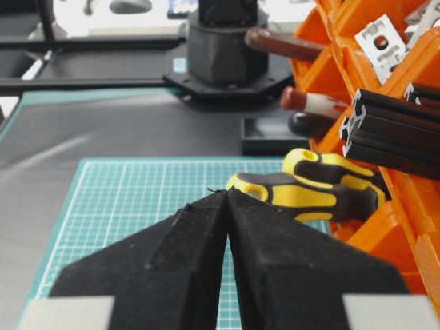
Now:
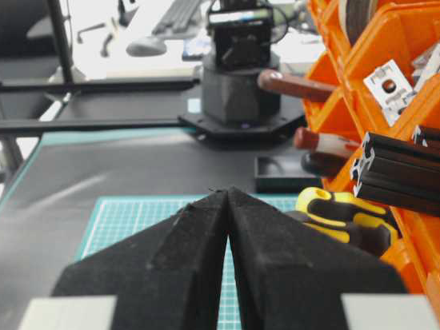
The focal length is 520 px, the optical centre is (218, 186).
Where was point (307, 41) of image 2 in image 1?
[296, 1]
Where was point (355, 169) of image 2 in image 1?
[345, 128]
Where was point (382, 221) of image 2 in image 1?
[370, 183]
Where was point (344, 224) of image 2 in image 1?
[331, 187]
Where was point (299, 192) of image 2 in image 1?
[286, 153]
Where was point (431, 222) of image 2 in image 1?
[422, 184]
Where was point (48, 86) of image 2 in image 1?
[28, 44]
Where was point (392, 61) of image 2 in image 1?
[385, 16]
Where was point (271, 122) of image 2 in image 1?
[258, 83]
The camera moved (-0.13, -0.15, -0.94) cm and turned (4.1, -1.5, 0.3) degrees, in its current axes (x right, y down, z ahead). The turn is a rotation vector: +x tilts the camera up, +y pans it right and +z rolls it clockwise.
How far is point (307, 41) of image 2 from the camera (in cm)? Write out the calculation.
Match in image 1: (296, 1)
Lens distortion: small
With the camera's turn undone = (296, 1) rotated by (-4.1, 1.5, -0.3) degrees = (307, 41)
Disparity in x = 307 - 307 = 0 px, too small to triangulate
Depth ≈ 110.1 cm
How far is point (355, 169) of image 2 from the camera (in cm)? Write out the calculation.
Match in image 1: (345, 128)
Lens distortion: small
With the camera's turn undone = (345, 128) rotated by (-4.1, 1.5, -0.3) degrees = (359, 164)
Disparity in y = 164 - 169 = -5 px, too small to triangulate
Depth ≈ 19.9 cm
